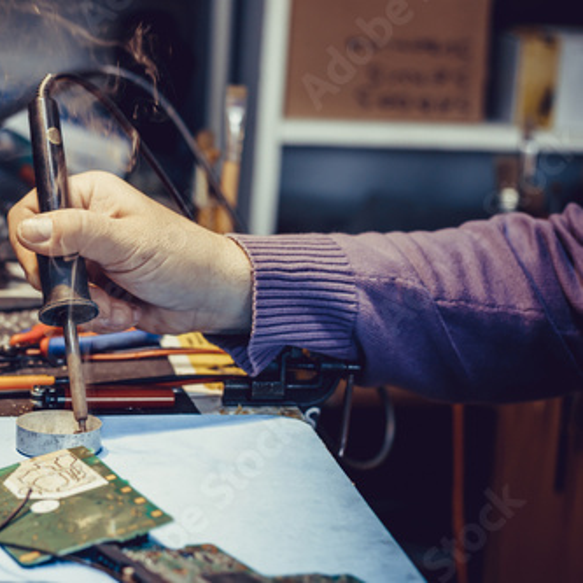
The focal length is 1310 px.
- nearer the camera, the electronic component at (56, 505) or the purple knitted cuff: the electronic component
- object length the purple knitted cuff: 0.098 metres
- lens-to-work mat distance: 0.740 metres
